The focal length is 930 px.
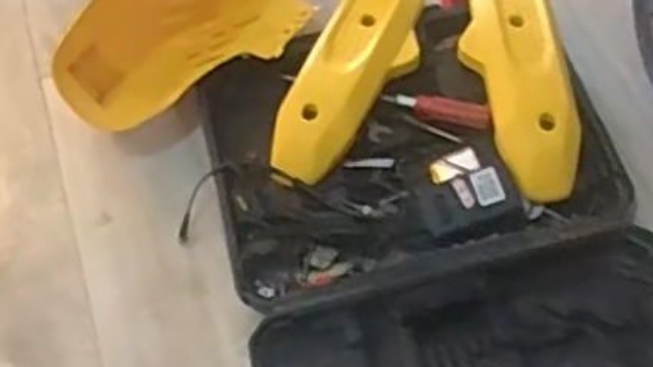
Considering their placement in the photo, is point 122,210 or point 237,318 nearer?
point 237,318

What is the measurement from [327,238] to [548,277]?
230 mm

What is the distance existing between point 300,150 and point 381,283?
16.7cm

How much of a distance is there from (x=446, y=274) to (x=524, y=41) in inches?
10.61

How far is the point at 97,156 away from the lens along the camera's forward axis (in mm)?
1090

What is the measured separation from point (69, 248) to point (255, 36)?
1.036 ft

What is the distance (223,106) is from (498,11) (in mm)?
338

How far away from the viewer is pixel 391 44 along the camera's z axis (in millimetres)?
1024

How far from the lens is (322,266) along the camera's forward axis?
3.145 ft

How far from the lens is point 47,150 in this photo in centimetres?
109.1

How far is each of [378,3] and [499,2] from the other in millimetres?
135

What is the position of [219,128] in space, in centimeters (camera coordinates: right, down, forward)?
(-12.5, -6.5, 109.6)

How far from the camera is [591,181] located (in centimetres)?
96.7

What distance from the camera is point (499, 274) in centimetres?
91.4

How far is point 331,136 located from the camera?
988 mm

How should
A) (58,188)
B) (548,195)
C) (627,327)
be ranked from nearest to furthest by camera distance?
(627,327) → (548,195) → (58,188)

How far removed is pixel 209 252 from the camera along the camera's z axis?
3.238ft

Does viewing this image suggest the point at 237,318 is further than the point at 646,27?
No

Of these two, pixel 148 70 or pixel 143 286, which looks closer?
pixel 143 286

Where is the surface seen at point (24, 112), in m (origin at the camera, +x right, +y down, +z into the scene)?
(-0.360, -0.084, 1.112)

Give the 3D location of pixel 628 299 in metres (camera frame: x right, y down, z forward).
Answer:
(0.287, 0.110, 0.879)

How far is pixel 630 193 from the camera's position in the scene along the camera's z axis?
954 mm

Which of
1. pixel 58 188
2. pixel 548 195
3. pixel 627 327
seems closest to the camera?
pixel 627 327
